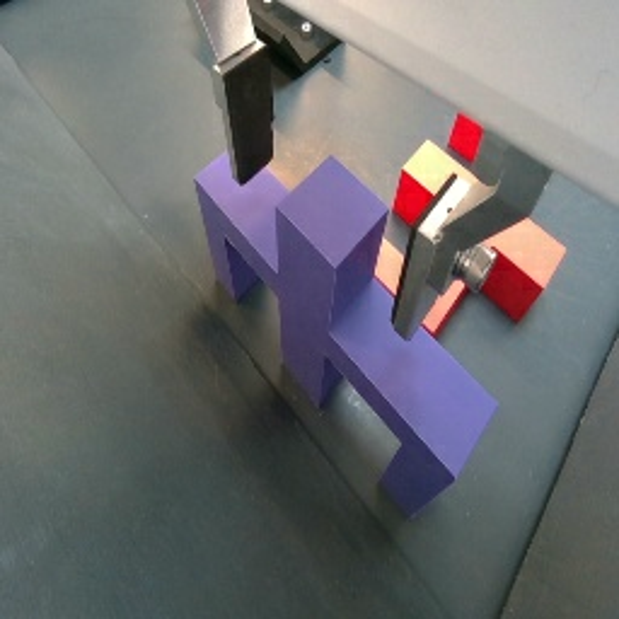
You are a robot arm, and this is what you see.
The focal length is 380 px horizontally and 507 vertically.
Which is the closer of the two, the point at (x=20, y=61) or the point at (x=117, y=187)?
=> the point at (x=117, y=187)
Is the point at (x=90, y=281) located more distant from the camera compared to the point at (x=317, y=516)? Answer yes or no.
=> yes
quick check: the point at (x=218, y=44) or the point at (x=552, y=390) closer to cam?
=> the point at (x=218, y=44)
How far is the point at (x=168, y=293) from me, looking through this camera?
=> 21.1 centimetres
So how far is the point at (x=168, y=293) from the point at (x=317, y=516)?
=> 12.2 centimetres
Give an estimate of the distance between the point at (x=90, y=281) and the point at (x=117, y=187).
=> 11.9 centimetres
